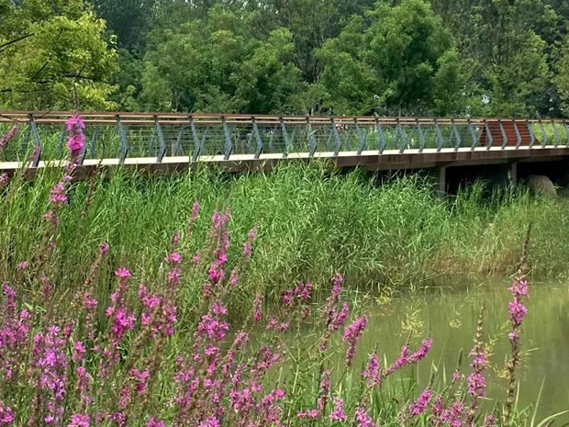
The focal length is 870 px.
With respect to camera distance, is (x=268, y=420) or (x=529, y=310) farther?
(x=529, y=310)

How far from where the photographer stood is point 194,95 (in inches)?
1367

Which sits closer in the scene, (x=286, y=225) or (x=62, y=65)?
(x=286, y=225)

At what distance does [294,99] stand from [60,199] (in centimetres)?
3173

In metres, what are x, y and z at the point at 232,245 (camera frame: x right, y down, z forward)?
(-0.64, 0.39, 10.69)

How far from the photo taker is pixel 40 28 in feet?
46.2

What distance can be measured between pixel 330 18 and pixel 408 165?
23.4 m

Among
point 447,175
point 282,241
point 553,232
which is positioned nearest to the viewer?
point 282,241

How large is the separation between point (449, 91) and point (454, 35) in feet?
29.0

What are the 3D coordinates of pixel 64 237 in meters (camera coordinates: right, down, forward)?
(-2.18, 0.24, 8.66)

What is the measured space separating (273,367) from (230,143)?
36.2 feet

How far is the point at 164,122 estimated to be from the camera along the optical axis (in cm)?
1470

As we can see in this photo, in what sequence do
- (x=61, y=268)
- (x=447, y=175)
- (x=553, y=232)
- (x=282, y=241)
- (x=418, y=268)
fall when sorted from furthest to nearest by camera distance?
(x=447, y=175), (x=553, y=232), (x=418, y=268), (x=282, y=241), (x=61, y=268)

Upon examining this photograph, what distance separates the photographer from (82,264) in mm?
7937

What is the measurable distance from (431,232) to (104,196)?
655cm

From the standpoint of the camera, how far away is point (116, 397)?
2322 mm

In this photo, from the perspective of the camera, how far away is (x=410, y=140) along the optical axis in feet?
72.4

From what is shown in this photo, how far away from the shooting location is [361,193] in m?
14.7

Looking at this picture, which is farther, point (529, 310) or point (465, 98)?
point (465, 98)

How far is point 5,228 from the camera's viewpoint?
7.55 meters

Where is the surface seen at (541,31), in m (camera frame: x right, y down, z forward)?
(14.53, -10.29, 48.71)

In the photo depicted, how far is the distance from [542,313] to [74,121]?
34.7ft

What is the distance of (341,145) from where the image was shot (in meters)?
19.5
